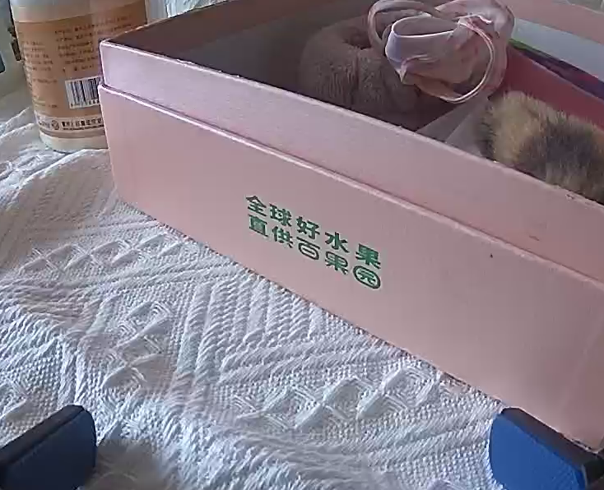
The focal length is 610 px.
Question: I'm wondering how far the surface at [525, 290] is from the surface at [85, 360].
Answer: Best guess: 12.6 cm.

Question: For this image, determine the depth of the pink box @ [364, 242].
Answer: Close to 16.9 cm.

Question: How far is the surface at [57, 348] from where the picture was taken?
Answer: Looks like 17.7 cm.

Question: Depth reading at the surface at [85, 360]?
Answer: Looks like 17.4 cm.

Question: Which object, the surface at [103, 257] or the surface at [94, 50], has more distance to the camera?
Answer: It's the surface at [94, 50].

